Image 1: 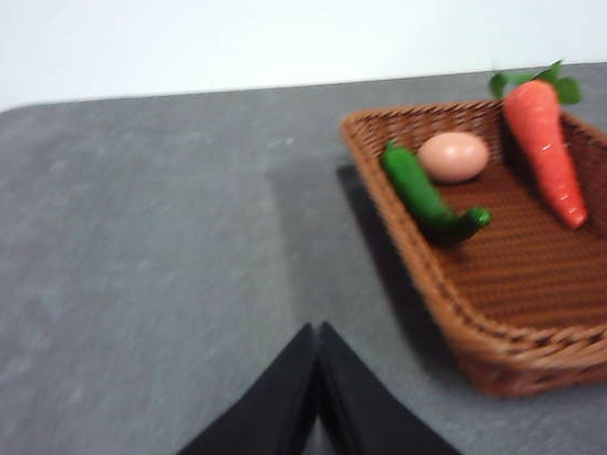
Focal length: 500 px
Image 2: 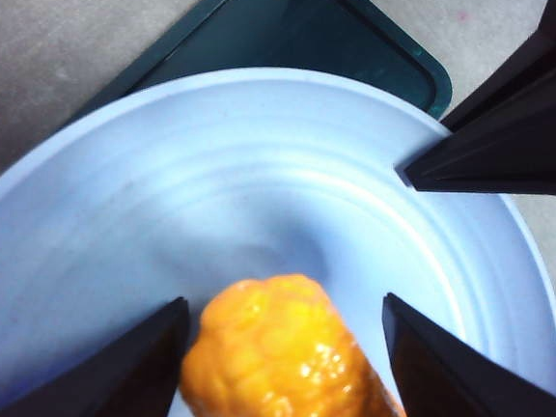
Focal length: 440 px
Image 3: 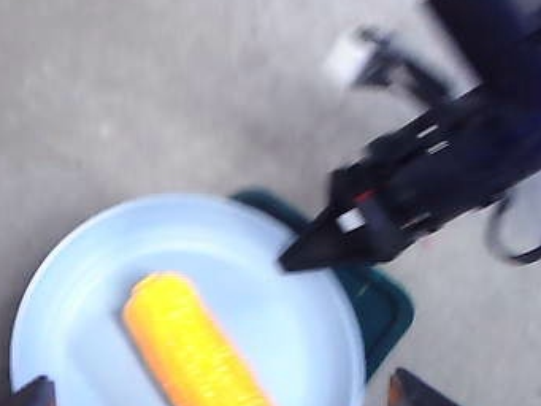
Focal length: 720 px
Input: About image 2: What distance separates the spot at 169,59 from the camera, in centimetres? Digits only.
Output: 26.7
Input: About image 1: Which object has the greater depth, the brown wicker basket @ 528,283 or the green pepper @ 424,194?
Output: green pepper
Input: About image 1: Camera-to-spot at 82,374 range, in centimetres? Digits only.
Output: 28.3
